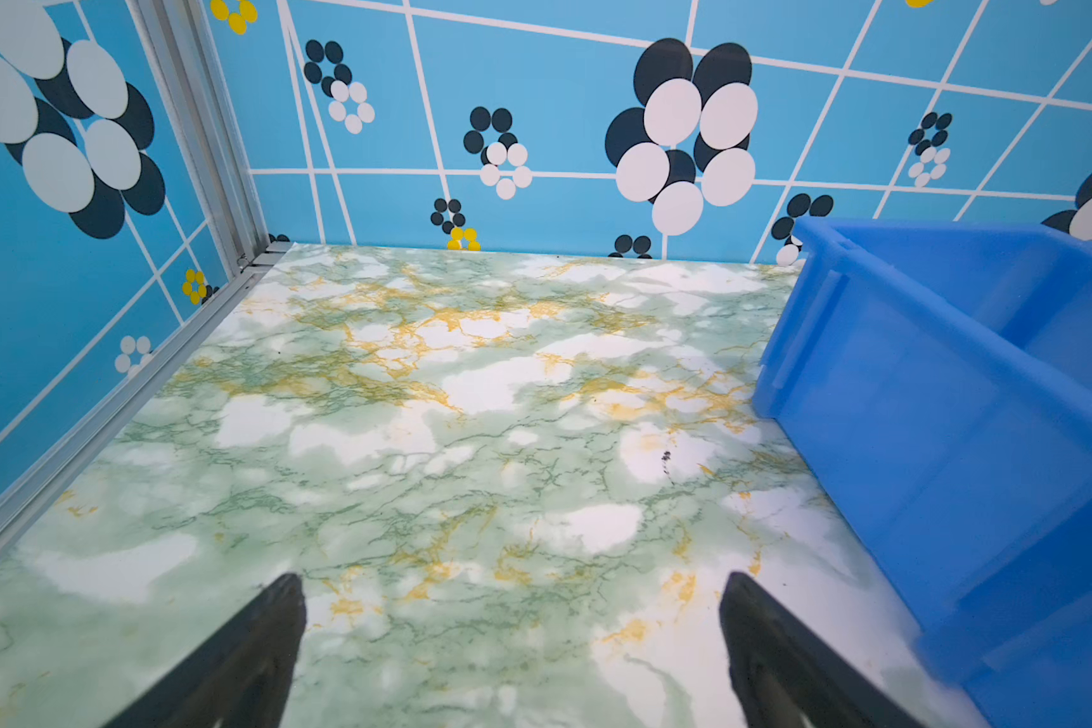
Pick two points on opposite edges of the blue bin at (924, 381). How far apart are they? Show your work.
Physical size: about 20.9 cm
Opposite edges: (922, 223), (922, 659)
Size in pixels = 659 - 223 = 436 px
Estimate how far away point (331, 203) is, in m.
0.444
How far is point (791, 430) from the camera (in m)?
0.258
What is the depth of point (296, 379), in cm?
28.4
